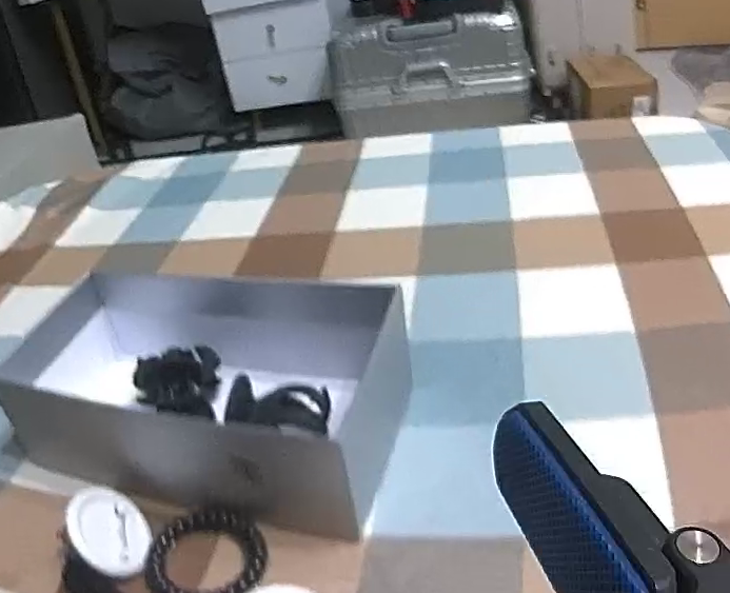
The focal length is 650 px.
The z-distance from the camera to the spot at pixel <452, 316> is 15 inches.
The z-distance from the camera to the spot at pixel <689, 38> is 77 inches.
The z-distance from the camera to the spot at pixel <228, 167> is 24 inches.
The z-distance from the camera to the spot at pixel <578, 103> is 58 inches.
